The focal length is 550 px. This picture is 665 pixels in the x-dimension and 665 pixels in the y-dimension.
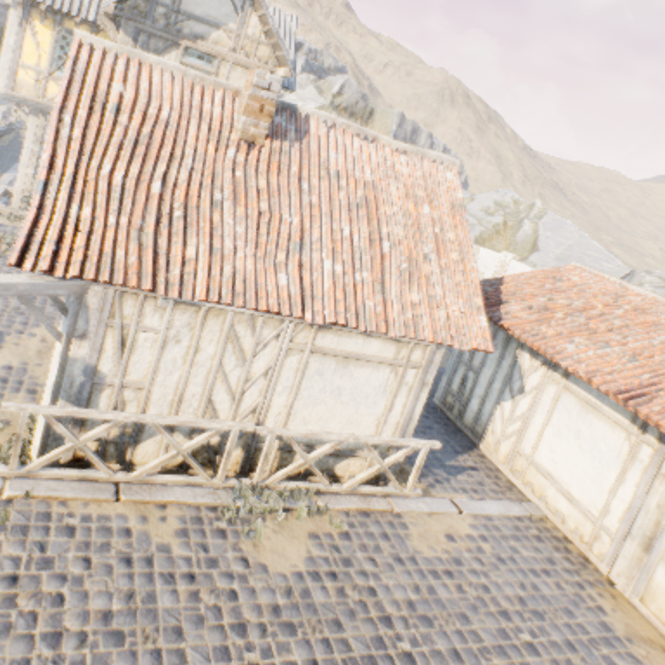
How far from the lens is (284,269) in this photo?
8527 millimetres

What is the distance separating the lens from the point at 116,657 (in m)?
6.13

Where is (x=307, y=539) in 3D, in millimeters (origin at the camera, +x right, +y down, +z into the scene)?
(-398, 2952, 8720)

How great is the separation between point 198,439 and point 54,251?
339 cm

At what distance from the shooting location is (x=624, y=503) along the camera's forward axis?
1035 cm

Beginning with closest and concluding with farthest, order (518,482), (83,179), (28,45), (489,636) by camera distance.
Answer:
(83,179) < (489,636) < (518,482) < (28,45)

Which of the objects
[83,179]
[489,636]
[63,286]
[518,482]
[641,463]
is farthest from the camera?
[518,482]

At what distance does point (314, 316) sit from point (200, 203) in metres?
2.48

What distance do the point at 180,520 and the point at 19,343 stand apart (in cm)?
549

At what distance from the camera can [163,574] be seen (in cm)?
725

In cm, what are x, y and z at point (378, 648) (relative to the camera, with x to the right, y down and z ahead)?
(53, 373, 742)

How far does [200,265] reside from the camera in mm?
7914

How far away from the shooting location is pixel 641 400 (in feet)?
30.9

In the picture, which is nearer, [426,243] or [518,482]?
[426,243]

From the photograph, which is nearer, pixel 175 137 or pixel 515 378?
pixel 175 137

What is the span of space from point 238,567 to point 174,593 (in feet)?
3.16

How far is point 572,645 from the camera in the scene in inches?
342

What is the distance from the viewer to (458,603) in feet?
28.3

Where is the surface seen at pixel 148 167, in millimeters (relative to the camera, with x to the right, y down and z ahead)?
(-2812, -2538, 8013)

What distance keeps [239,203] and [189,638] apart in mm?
5743

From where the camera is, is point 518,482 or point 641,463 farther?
point 518,482

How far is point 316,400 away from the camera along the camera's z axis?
30.6 feet

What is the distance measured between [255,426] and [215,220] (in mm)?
3197
